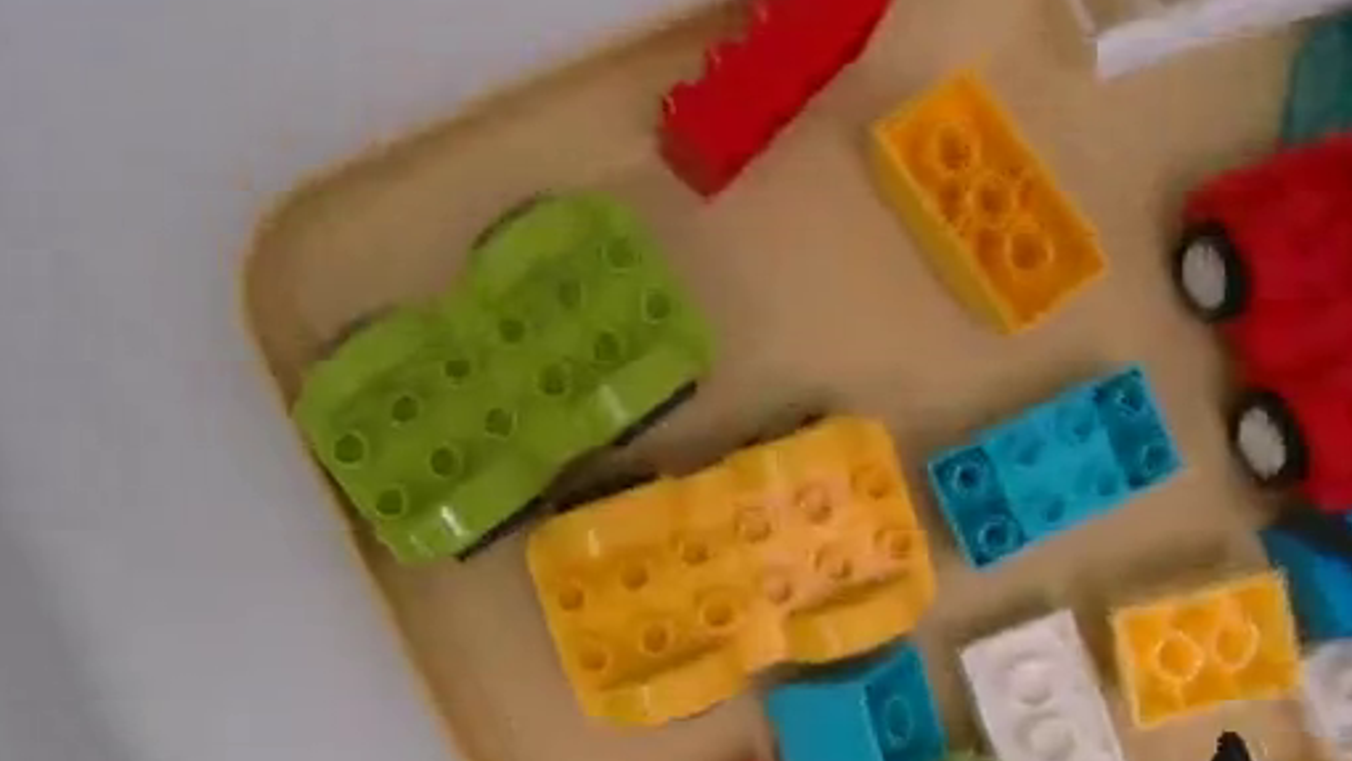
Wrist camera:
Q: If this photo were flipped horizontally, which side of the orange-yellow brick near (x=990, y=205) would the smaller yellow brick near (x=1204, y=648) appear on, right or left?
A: left
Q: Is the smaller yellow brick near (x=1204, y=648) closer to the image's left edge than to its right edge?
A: no
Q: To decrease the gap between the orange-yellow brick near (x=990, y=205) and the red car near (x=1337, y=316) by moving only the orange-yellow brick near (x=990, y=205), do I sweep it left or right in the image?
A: right
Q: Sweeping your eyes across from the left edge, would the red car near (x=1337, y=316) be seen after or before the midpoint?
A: after
